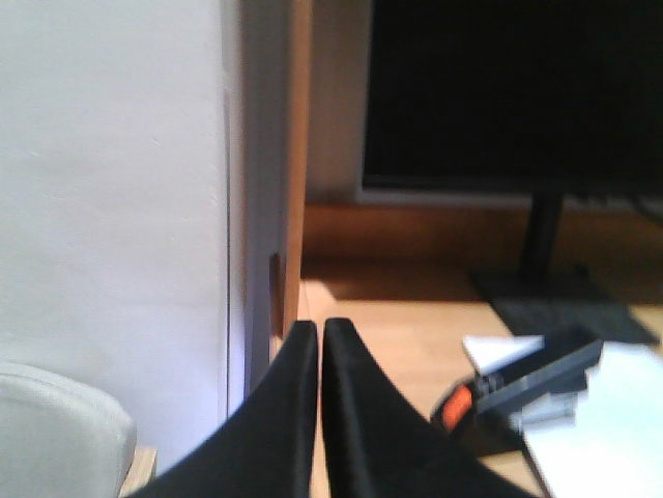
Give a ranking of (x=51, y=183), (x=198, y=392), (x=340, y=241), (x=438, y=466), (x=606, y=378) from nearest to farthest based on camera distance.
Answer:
(x=438, y=466), (x=51, y=183), (x=606, y=378), (x=198, y=392), (x=340, y=241)

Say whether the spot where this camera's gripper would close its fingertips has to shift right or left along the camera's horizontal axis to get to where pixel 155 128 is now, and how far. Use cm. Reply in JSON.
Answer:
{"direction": "left", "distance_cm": 14.1}

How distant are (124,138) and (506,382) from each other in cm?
37.1

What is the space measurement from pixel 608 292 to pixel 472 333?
0.235 m

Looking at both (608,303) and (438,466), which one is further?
(608,303)

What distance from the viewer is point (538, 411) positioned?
1.383ft

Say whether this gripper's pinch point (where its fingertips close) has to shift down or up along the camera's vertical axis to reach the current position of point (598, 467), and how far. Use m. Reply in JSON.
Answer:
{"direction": "down", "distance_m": 0.148}

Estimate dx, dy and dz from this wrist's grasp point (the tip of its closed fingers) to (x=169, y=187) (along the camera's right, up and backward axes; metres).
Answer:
(-0.135, 0.067, -0.343)

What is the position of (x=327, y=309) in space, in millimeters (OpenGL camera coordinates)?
(10, -97, -607)

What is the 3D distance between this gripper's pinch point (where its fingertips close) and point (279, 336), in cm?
43.7

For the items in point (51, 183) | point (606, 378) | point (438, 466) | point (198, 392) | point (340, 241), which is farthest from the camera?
point (340, 241)

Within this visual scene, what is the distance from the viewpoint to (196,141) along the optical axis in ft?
1.485

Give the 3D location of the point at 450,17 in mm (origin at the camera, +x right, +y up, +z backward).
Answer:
(131, 210, -513)

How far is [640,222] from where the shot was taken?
2.609ft

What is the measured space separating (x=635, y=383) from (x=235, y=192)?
16.47 inches

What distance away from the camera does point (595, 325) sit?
596 millimetres

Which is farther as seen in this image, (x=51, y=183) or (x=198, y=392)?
(x=198, y=392)

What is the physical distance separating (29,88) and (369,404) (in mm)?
439

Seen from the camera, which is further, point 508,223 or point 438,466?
point 508,223

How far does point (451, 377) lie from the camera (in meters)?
0.503

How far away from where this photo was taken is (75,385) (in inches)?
19.43

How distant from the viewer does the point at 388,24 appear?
513 millimetres

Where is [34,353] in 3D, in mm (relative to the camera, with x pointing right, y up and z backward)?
(-280, -123, -508)

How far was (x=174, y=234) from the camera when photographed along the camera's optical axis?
480mm

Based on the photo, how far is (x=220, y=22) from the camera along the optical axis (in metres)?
0.435

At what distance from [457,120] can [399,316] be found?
0.761 feet

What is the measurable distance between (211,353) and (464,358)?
0.858 feet
